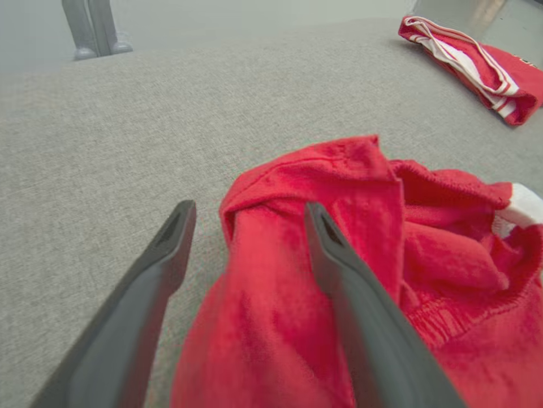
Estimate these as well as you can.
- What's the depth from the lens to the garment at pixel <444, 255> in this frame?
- I'd say 0.132m.
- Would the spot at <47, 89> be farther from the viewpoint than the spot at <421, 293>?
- yes
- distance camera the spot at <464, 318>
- 0.132m from the camera.
